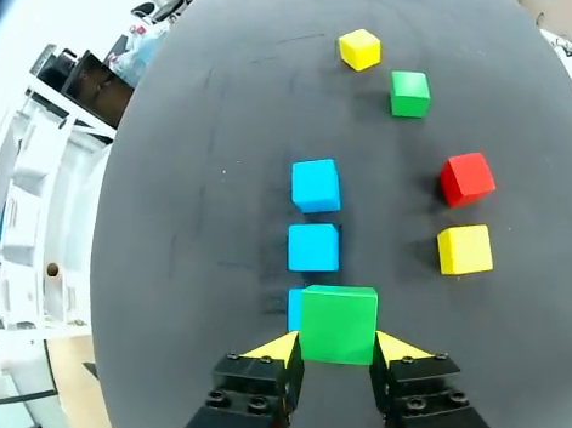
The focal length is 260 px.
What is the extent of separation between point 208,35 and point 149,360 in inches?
18.25

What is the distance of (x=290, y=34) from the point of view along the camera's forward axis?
0.902 ft

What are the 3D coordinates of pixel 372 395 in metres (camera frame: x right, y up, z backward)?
(0.061, -0.141, -0.153)

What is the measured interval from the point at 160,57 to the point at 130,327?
0.437m

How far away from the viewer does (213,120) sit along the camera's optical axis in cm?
26.7

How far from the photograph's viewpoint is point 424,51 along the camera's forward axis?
214 mm

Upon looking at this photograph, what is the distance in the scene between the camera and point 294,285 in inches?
7.67

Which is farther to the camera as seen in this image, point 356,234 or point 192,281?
point 192,281

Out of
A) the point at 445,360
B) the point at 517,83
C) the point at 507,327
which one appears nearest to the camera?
the point at 445,360

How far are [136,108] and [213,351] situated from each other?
36.9 cm

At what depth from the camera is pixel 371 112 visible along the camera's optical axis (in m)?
0.212

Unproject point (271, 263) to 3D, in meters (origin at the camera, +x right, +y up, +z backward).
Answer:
(-0.012, -0.040, -0.205)

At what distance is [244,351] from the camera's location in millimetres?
194

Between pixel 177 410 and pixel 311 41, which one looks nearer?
pixel 177 410

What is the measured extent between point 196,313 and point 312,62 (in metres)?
0.282

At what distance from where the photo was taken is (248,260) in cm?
21.2

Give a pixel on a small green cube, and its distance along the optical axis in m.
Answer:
(338, 323), 0.087 m

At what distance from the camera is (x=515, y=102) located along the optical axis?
0.168 metres
